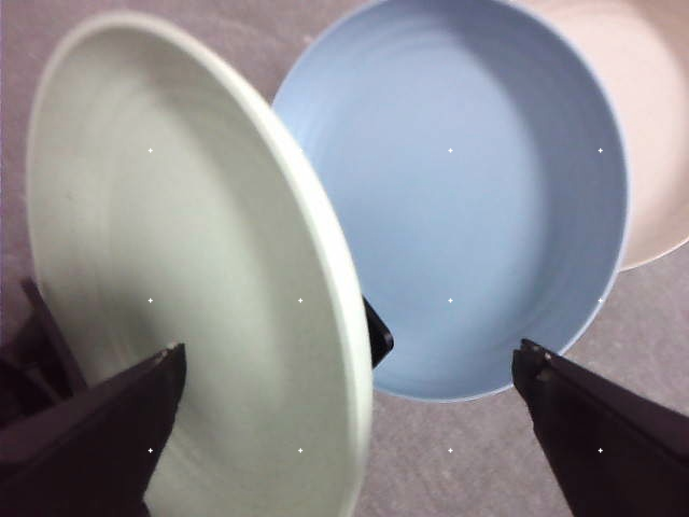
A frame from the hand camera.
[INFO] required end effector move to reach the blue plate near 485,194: right by 6.5 cm, up by 1.7 cm and forward by 12.2 cm
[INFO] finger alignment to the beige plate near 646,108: right by 19.3 cm and up by 5.2 cm
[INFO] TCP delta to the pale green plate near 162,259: left by 7.7 cm, up by 0.2 cm and forward by 7.2 cm
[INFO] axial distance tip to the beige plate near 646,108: 22.2 cm
